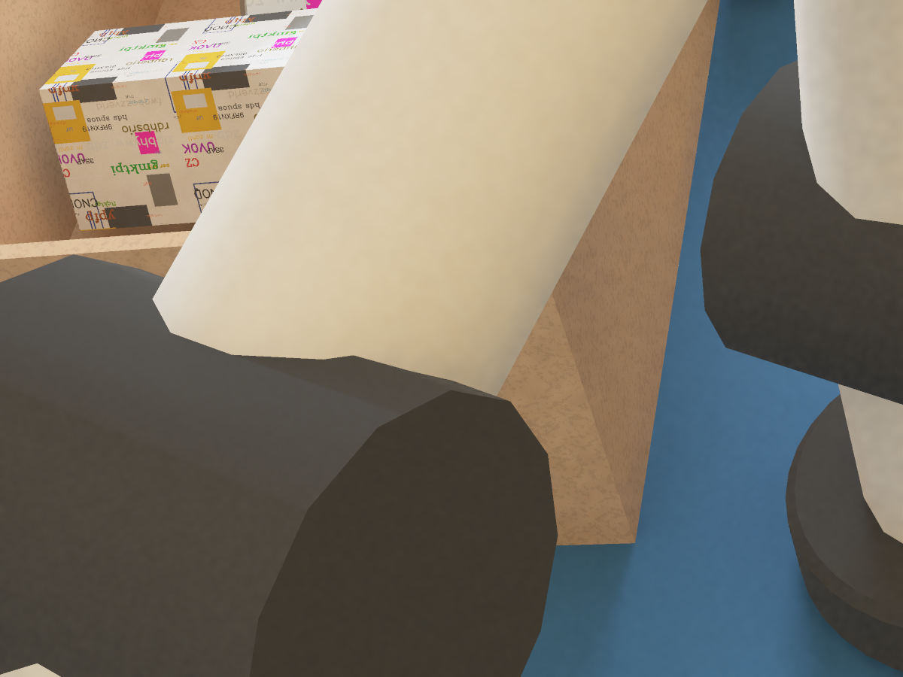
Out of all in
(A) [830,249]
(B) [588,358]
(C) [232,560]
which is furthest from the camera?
(B) [588,358]

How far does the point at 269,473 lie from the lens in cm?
49.0

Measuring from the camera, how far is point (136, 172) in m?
1.088

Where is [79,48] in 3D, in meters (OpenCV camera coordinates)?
(-0.169, -0.132, 1.118)

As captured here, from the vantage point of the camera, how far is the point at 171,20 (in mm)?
1243

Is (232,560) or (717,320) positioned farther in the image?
(717,320)

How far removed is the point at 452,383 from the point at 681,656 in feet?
1.255

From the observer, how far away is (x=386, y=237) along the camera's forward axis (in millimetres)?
526

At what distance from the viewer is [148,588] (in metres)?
0.495

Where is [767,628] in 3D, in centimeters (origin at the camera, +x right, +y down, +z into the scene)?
(11.4, 10.4, 88.5)

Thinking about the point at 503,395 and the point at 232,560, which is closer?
the point at 232,560

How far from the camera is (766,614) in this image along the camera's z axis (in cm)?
89.0

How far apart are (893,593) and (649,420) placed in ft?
0.506

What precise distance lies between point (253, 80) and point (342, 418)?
57.3cm

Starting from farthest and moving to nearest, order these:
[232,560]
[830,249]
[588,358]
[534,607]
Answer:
[588,358] > [830,249] > [534,607] > [232,560]

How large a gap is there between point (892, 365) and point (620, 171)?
21.0cm

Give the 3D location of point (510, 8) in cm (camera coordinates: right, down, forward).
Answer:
(1.3, -7.2, 53.8)

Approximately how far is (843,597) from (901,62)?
21.9 cm

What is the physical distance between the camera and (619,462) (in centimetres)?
91.3

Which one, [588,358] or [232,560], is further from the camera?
[588,358]

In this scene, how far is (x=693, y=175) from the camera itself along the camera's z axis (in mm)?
1064

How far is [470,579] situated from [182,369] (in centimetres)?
7.8

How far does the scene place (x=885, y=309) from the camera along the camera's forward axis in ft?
2.446
